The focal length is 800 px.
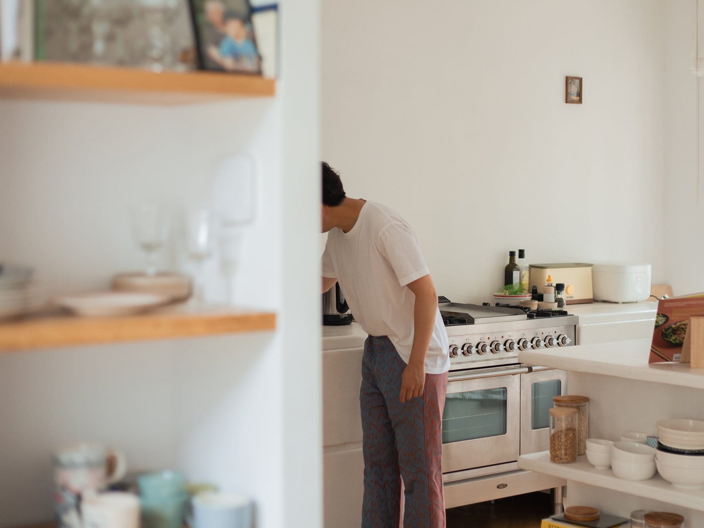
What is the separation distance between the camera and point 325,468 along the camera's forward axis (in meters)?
3.19

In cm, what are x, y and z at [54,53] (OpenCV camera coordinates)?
(-47, -33, 125)

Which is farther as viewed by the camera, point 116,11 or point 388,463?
point 388,463

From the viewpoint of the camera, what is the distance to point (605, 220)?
4.99m

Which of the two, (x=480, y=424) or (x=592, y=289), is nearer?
(x=480, y=424)

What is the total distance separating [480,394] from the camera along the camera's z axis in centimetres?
355

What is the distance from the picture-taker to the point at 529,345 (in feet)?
12.3

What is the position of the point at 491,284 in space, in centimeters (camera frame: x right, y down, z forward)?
(77, 11, 439)

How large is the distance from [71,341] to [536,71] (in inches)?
155

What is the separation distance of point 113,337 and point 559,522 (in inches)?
78.4

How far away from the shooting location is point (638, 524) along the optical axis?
2524 millimetres

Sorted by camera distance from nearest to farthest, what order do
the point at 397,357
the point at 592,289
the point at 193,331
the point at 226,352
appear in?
the point at 193,331 < the point at 226,352 < the point at 397,357 < the point at 592,289

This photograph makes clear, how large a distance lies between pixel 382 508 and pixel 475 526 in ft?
2.91

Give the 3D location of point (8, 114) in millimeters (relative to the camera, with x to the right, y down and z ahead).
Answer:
(-615, -268, 1431)

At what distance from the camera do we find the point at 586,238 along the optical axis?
16.0 feet

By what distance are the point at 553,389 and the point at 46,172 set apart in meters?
2.95

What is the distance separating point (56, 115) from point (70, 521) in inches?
28.2

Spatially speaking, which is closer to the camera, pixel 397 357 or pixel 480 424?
pixel 397 357

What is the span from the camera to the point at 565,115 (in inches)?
188

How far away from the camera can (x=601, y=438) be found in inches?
111

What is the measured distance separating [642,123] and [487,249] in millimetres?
1614

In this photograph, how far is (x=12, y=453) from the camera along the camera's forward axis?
1.45 m

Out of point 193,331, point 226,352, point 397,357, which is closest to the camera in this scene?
point 193,331
